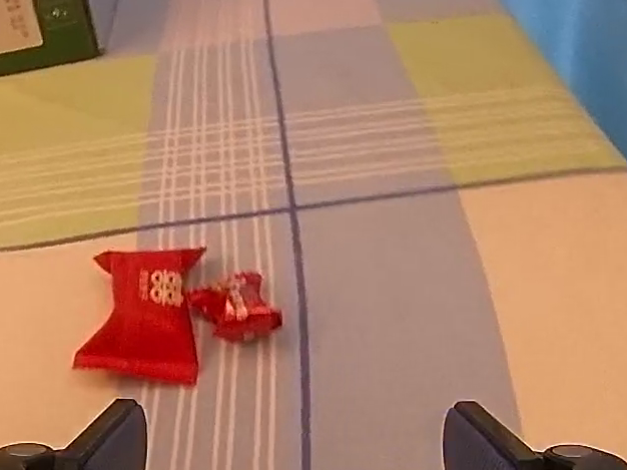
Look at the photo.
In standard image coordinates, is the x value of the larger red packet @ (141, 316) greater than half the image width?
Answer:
No
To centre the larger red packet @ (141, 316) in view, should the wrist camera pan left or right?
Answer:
Left
